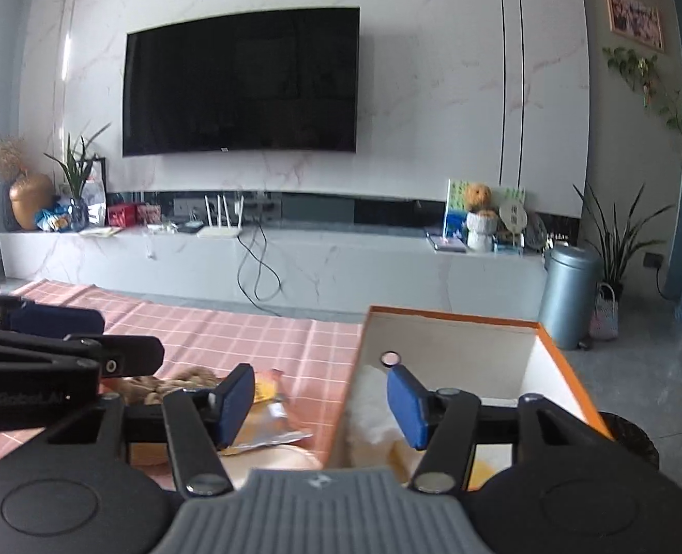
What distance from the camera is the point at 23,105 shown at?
1.718 metres

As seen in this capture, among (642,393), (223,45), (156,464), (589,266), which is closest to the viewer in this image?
(156,464)

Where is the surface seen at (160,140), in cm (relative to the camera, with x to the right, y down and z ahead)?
(-87.1, -66.8, 165.2)

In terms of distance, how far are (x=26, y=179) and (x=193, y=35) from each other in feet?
4.327

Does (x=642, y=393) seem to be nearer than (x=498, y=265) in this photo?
Yes

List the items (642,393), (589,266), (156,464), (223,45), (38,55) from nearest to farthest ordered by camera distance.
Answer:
(156,464) < (642,393) < (589,266) < (223,45) < (38,55)

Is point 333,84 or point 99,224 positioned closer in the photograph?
point 333,84

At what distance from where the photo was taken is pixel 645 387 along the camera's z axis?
43.20 inches

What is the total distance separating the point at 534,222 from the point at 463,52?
852 millimetres

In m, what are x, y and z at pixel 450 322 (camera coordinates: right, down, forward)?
(0.125, 0.051, 0.427)

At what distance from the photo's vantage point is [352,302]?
5.396 ft

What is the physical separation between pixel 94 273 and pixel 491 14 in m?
2.348

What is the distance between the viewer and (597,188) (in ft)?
5.291

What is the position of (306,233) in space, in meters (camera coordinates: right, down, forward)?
(-0.150, -0.190, 1.700)

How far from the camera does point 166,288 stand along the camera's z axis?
170.3cm

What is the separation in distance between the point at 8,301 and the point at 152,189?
1.944 m

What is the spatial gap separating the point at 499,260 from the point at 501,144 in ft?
1.804

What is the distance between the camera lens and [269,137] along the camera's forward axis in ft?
5.286

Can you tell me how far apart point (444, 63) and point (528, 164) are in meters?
0.602

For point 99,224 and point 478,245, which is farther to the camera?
point 99,224

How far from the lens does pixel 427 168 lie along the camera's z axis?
1.683 m

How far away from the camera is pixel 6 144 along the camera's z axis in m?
1.585

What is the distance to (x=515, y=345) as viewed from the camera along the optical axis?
1.390 ft
